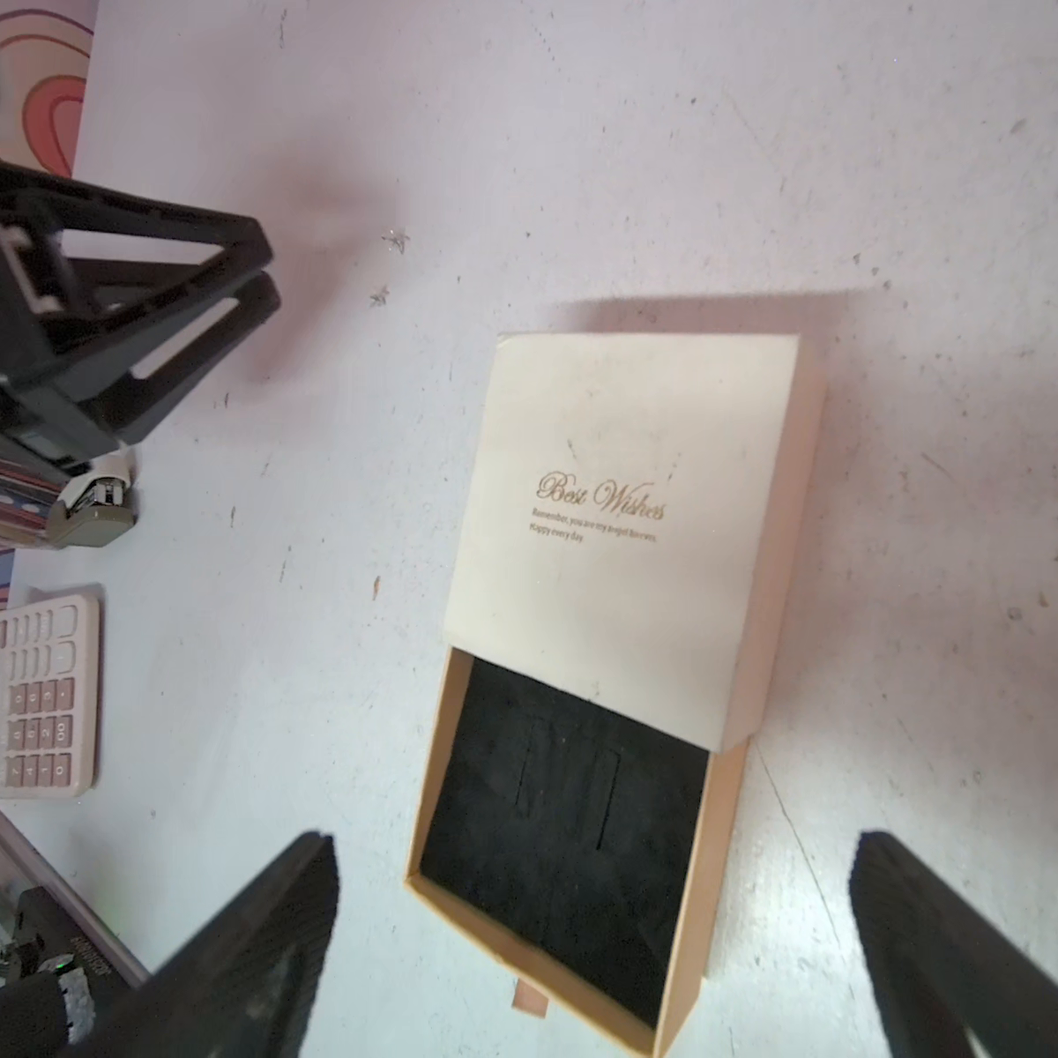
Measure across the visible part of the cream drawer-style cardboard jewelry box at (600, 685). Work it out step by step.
Real span ~ 16.9 cm
Edge pixels: (542, 991), (667, 335)
Span in pixels = sqrt((667 - 542)**2 + (991 - 335)**2) = 668 px
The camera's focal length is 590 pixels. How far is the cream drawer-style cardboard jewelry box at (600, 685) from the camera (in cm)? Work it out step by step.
Depth = focal length * real span / span in pixels = 590 * 16.9 / 668 = 14.9 cm
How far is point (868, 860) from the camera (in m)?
0.092
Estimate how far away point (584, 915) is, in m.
0.168
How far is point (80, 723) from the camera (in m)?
0.361
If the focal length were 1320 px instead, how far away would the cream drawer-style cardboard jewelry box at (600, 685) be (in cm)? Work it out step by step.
Depth = focal length * real span / span in pixels = 1320 * 16.9 / 668 = 33.4 cm
